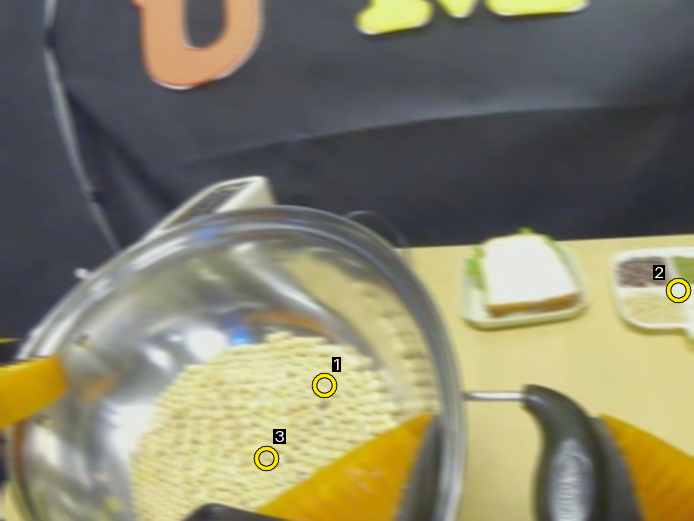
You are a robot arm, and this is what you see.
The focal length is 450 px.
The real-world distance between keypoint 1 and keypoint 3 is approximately 5 centimetres.
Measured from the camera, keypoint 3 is 20 centimetres away.
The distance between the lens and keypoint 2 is 39 centimetres.
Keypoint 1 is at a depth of 22 centimetres.
